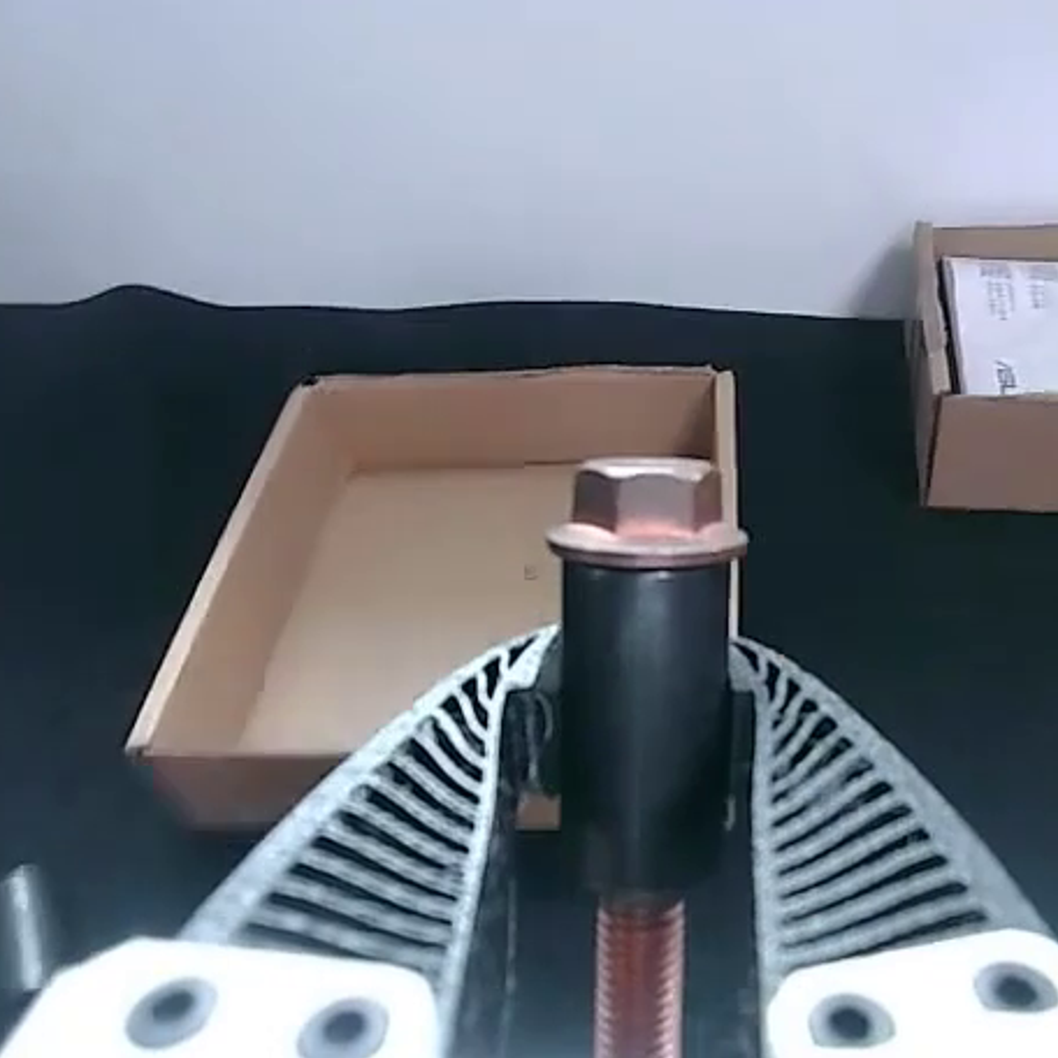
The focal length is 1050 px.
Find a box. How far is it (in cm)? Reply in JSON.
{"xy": [381, 553], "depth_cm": 35.5}
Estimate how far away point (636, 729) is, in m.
0.114
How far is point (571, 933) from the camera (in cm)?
27.0
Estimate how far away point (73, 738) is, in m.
0.313
